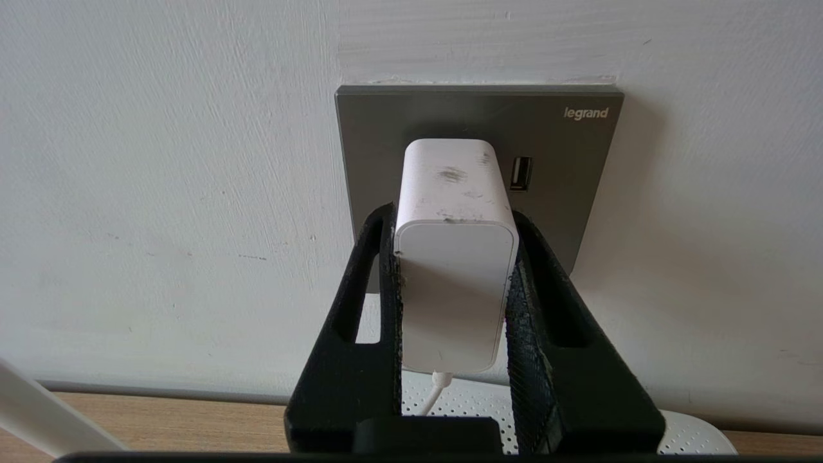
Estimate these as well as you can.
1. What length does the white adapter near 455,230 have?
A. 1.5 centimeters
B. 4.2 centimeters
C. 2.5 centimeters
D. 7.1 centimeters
D
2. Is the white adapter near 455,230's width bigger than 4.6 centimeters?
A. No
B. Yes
A
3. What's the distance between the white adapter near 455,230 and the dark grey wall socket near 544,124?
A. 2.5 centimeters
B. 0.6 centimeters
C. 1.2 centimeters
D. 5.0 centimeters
D
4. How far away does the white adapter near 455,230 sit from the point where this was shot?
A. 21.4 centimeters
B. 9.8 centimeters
B
